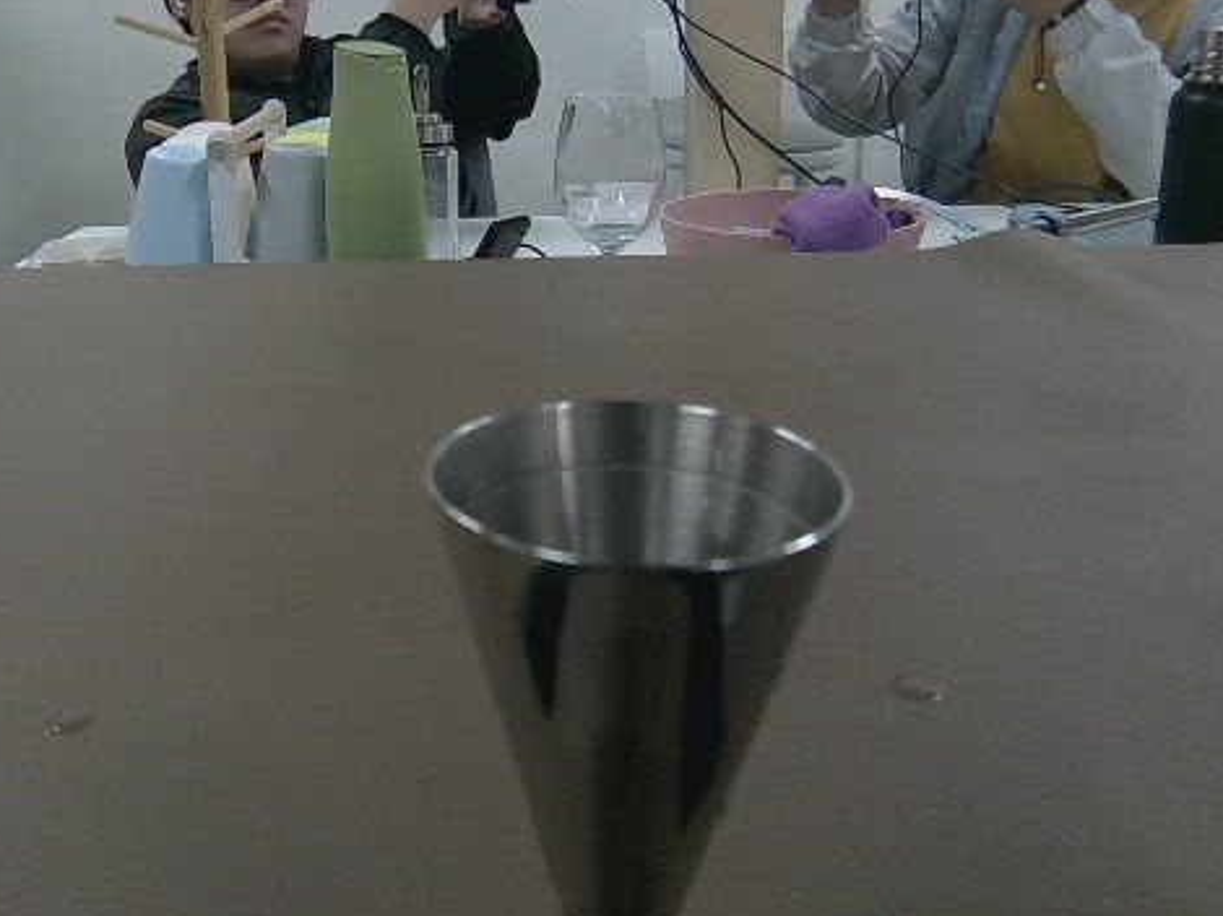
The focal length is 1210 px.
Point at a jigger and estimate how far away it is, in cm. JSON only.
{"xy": [610, 675], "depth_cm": 12.5}
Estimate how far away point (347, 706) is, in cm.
29.6
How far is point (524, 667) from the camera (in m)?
0.131
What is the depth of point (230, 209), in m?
0.834
